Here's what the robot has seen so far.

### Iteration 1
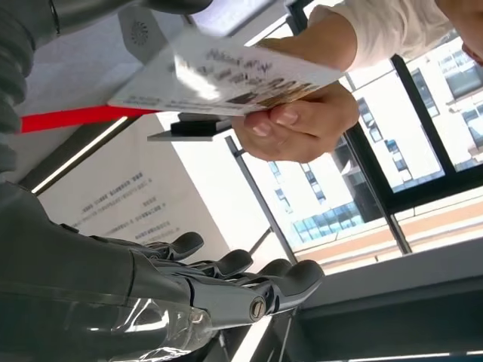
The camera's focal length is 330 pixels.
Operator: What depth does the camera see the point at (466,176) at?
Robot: Around 3.15 m
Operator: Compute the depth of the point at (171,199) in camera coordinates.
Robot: Around 3.43 m
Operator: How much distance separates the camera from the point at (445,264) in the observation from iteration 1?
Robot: Around 2.97 m

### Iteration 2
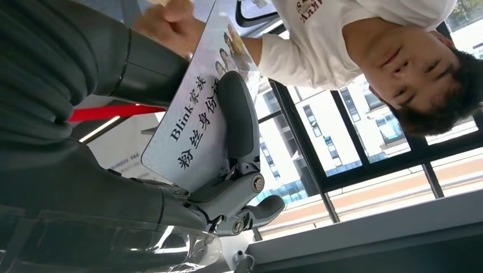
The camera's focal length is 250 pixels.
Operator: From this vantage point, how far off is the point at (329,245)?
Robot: Around 3.23 m

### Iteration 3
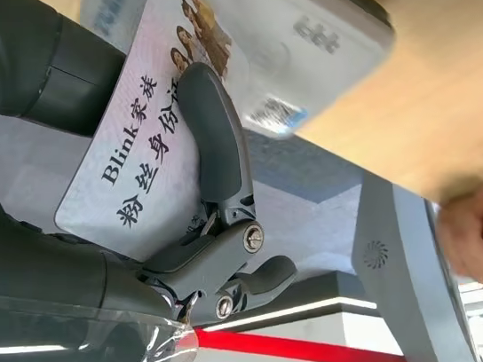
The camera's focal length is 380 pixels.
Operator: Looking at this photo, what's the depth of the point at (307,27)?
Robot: Around 0.16 m
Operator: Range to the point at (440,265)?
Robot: Around 1.30 m

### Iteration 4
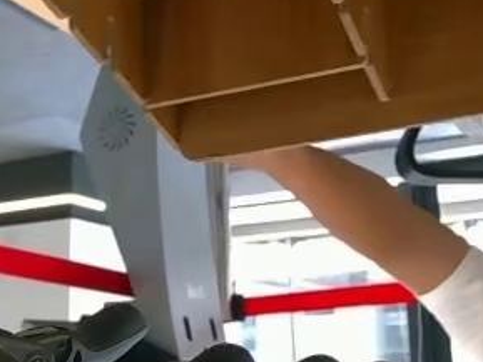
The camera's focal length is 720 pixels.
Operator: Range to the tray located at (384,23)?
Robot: Around 0.30 m
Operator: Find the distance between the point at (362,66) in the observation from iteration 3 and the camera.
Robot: Around 0.18 m
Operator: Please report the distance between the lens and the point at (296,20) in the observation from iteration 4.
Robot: Around 0.29 m
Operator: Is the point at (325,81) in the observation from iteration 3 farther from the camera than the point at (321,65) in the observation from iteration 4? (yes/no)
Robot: No
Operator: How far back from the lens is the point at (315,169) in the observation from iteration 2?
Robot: Around 3.62 m
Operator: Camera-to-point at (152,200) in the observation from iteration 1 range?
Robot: Around 3.55 m
